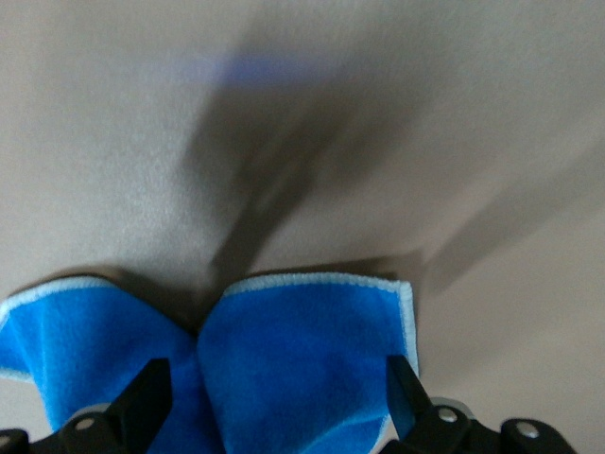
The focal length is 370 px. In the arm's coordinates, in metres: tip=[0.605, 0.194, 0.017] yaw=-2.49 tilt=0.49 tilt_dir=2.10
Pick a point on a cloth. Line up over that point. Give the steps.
Cloth: at (302, 365)
Going straight down, the gripper lands at: (280, 361)
Offset right in the image ≈ 0.010 m
Offset up in the image ≈ 0.001 m
Image right, in the arm's axes = (cos(yaw), sin(yaw)) = (cos(-2.49), sin(-2.49)) = (-0.795, -0.606)
Image up, in the arm's axes = (-sin(yaw), cos(yaw)) = (0.606, -0.795)
Move = offset right × image right + offset up × image up = 0.010 × (-0.795, -0.606) + 0.001 × (0.606, -0.795) = (-0.007, -0.007) m
Target = tip + move = (0.605, 0.194) + (-0.007, -0.007) = (0.598, 0.187) m
Length of the move = √((-0.007)² + (-0.007)²) = 0.010 m
Lined up before the move (within 0.02 m)? 0.010 < 0.02, so yes
